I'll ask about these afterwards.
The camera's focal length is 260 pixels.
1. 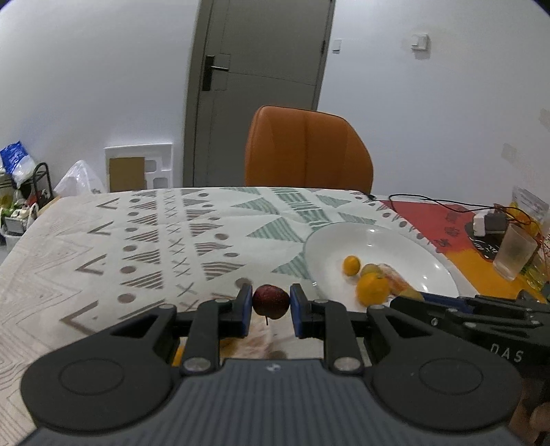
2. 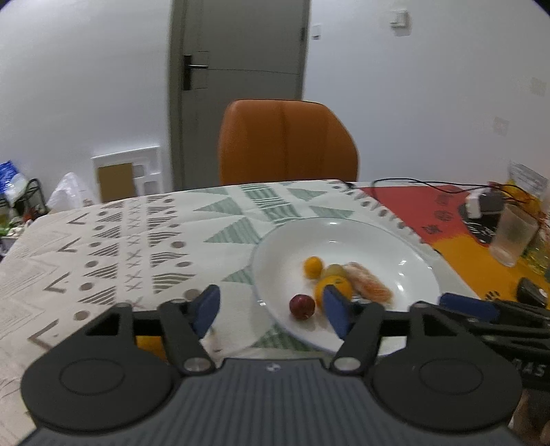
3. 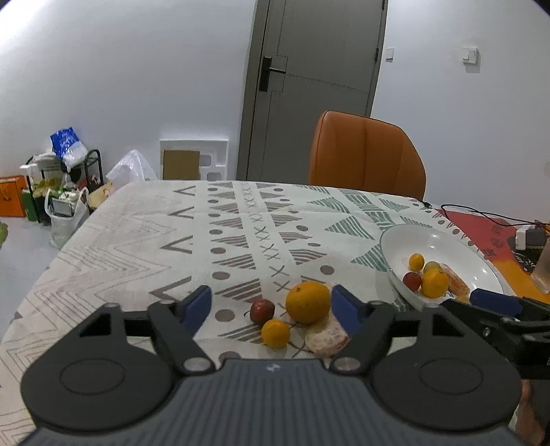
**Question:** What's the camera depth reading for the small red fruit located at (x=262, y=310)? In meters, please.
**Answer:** About 0.216 meters

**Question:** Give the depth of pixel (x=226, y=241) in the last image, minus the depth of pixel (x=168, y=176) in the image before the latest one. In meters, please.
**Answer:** -1.219 meters

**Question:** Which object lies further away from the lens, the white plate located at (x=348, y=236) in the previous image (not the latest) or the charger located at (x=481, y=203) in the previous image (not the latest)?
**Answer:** The charger

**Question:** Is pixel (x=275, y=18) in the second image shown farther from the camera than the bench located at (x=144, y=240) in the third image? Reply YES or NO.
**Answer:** YES

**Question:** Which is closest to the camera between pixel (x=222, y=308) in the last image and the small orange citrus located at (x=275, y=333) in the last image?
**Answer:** The small orange citrus located at (x=275, y=333) in the last image

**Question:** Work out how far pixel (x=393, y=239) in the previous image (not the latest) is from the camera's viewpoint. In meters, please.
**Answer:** About 0.304 meters

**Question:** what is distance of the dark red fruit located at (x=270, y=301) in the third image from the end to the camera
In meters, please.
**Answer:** About 0.135 meters

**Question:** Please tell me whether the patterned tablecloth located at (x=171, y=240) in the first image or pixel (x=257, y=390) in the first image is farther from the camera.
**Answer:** The patterned tablecloth located at (x=171, y=240) in the first image

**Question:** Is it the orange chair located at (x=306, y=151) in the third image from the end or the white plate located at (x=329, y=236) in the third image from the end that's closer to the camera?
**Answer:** The white plate

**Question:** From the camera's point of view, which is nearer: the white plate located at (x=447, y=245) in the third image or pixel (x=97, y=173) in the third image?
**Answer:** The white plate located at (x=447, y=245) in the third image

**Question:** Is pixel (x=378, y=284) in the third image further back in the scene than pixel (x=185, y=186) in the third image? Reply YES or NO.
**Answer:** NO

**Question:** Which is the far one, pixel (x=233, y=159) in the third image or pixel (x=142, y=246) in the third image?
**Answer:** Pixel (x=233, y=159) in the third image

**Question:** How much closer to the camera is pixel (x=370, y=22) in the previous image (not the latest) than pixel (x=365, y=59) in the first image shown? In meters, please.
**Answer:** 0.271 meters

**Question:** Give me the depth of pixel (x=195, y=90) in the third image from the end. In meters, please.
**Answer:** About 1.335 meters

